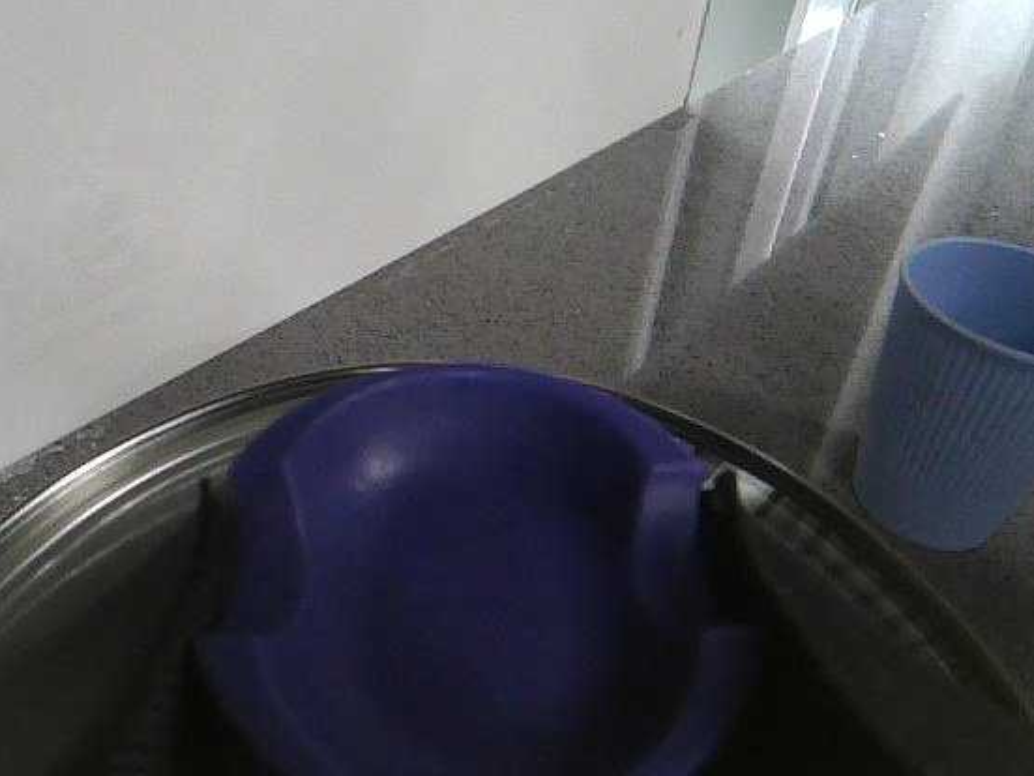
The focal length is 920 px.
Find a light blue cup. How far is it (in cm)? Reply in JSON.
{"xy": [974, 390], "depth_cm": 32.7}
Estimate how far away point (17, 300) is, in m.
0.335
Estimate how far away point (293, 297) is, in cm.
44.3
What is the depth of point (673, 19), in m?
0.618
